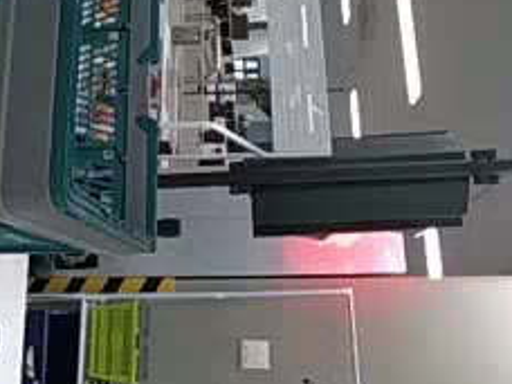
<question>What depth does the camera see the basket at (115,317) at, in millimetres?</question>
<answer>2026 mm</answer>
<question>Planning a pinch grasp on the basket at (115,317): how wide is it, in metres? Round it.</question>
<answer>0.20 m</answer>
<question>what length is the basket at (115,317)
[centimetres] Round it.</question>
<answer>30 cm</answer>
